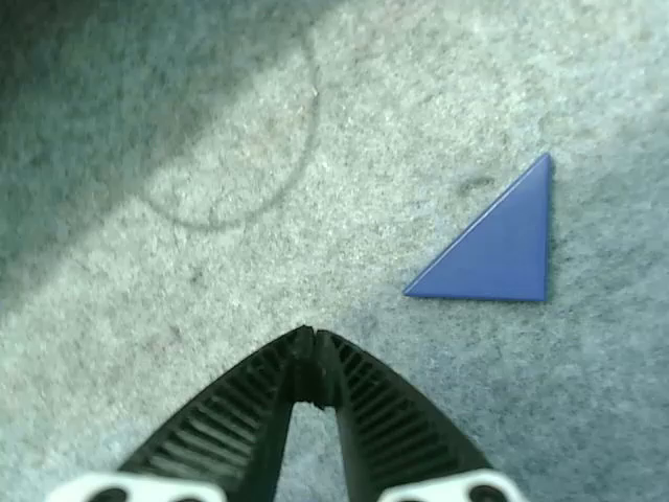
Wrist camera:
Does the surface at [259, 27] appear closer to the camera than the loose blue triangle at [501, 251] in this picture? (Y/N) N
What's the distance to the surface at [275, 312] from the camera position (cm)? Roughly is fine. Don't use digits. Nineteen centimetres
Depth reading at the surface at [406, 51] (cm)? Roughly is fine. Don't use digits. Seventeen centimetres
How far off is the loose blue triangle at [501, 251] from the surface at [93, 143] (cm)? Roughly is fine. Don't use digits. Eighteen centimetres
